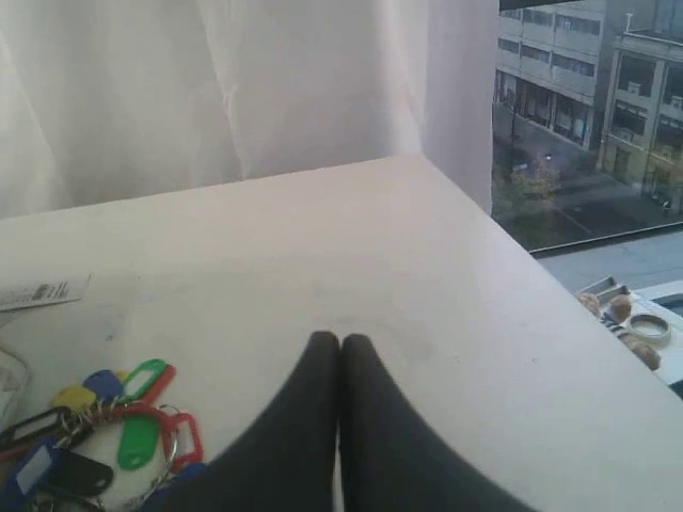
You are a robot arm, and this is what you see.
Along the camera's viewing axis, the spot at (639, 264) is 149.3 centimeters out.
Between the spot at (552, 141) and the spot at (545, 421), the greater distance from the camera belongs to the spot at (552, 141).
For the spot at (492, 409) versus the spot at (68, 296), closer to the camera is the spot at (492, 409).
When the spot at (340, 31) and the spot at (635, 317) are compared by distance to the camera, the closer is the spot at (340, 31).
The distance of the spot at (68, 296) from the spot at (492, 409) is about 41.5 centimeters.
